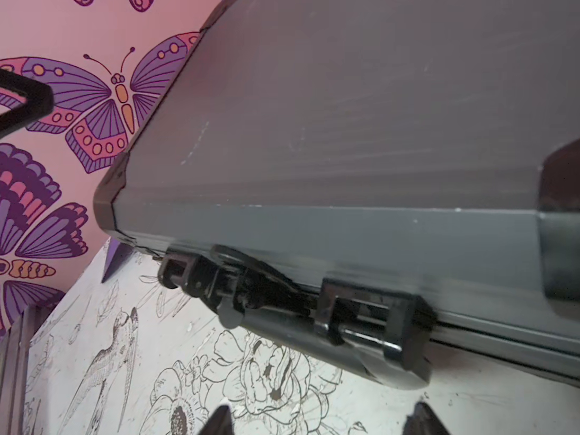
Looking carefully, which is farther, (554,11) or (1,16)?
(1,16)

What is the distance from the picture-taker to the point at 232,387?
0.235 metres

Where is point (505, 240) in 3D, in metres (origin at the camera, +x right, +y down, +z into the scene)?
(0.045, 0.004, 0.071)

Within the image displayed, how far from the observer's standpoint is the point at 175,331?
1.005 feet

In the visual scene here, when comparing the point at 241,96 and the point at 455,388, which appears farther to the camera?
the point at 241,96

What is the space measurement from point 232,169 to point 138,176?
0.098m

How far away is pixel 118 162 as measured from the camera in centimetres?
26.4

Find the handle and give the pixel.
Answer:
(319, 341)

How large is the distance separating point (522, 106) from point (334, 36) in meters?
0.098

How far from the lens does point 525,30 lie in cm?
9.2

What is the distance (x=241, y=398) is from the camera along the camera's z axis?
0.740 feet

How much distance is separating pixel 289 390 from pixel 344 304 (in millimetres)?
111

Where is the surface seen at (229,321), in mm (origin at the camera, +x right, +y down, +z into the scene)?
(-25, 40, 151)

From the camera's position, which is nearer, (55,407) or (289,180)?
(289,180)

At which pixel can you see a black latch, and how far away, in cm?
[370,335], 10.9 cm

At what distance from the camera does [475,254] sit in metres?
0.077

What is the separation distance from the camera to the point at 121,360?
1.110ft

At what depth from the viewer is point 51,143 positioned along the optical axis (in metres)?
0.522

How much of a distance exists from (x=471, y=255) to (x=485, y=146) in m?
0.025
